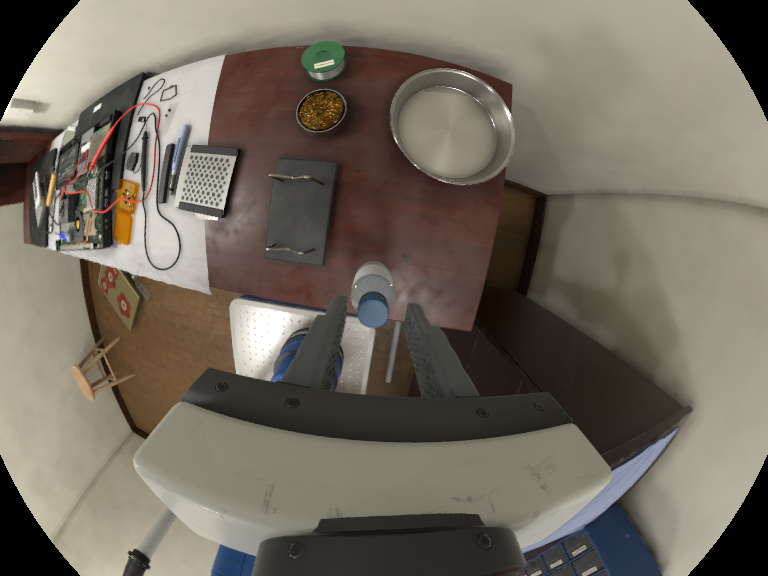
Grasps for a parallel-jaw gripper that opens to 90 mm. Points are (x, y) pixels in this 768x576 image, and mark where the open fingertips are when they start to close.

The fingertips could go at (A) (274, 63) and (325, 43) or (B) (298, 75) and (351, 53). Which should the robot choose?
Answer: B

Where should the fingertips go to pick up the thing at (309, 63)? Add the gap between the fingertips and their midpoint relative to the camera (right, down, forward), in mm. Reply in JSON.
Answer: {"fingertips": [[298, 73], [352, 57]], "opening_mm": 74, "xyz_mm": [-76, -288, 229]}

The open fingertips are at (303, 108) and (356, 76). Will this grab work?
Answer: No

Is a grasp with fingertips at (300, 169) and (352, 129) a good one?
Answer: No

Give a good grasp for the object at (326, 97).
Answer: [[293, 130], [353, 101]]

